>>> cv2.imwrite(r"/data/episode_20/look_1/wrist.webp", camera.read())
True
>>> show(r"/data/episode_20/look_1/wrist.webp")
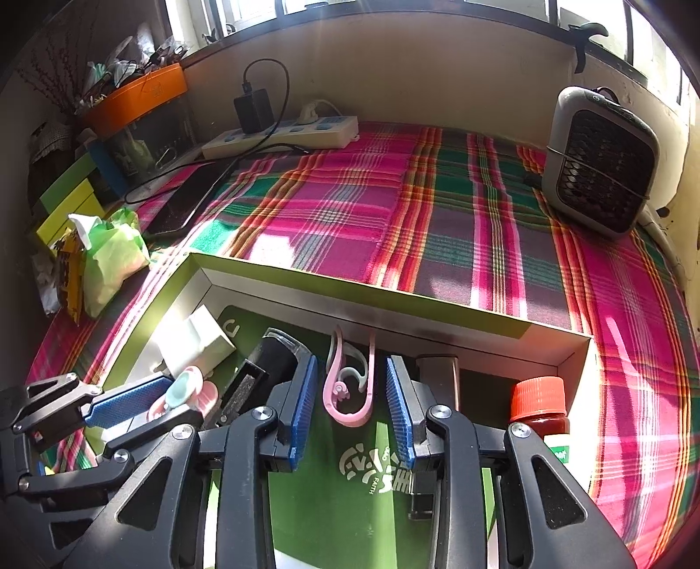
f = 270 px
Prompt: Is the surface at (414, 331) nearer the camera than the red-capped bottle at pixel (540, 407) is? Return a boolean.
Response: False

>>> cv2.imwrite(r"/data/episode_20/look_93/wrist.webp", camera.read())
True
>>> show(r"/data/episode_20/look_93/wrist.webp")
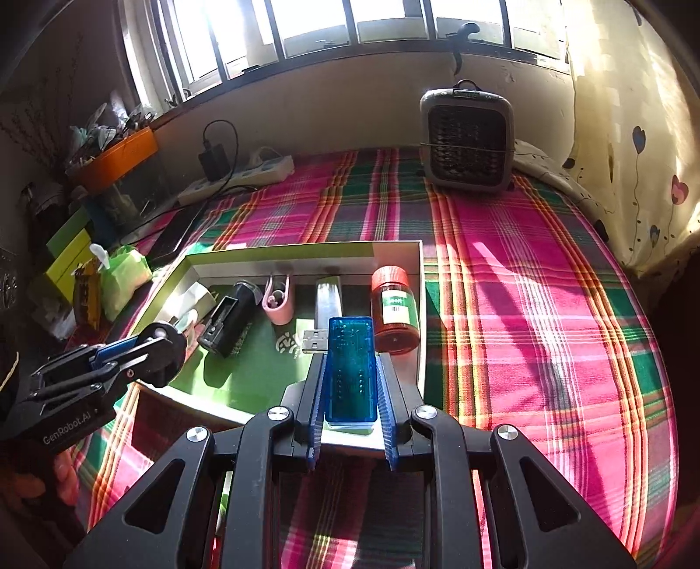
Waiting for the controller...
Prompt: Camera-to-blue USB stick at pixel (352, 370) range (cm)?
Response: About 11.9 centimeters

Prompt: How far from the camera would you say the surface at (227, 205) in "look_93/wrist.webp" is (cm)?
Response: About 39.9 centimeters

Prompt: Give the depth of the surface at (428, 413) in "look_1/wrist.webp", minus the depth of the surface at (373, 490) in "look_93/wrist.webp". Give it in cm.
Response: -4.0 centimeters

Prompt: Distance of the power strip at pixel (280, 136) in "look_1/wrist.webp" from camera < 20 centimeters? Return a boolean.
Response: False

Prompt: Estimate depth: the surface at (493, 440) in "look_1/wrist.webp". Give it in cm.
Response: About 6.7 centimeters

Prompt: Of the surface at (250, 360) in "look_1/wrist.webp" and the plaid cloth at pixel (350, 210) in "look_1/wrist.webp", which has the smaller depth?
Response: The surface at (250, 360) in "look_1/wrist.webp"

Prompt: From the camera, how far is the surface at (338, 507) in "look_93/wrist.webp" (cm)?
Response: About 11.3 centimeters

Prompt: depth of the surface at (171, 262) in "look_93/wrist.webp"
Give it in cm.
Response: About 31.5 centimeters

